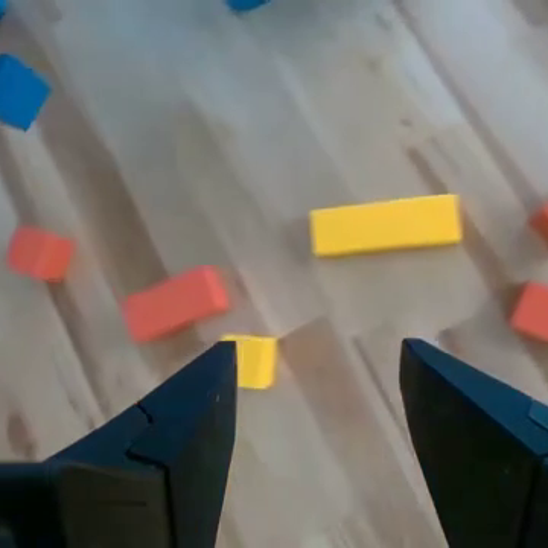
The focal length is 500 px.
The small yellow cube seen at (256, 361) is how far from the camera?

11.7 in

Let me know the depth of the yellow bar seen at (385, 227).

12.1 in

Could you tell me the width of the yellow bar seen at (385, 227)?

1.2 in

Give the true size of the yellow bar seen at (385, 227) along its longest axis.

3.7 in

